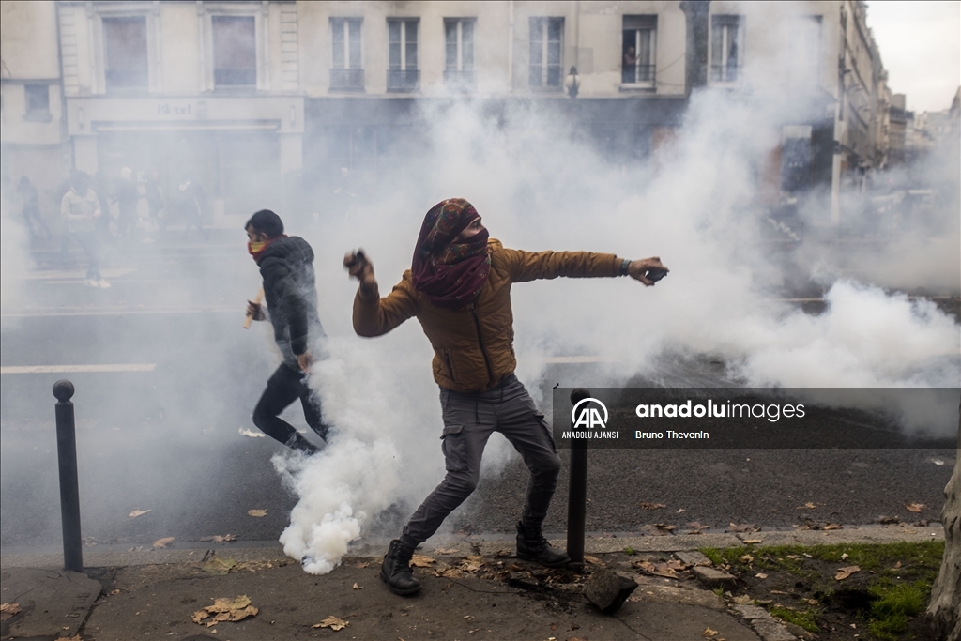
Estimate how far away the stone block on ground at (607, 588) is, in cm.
323.0
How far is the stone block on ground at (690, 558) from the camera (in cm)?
379.9
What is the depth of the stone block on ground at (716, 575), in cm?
354.7
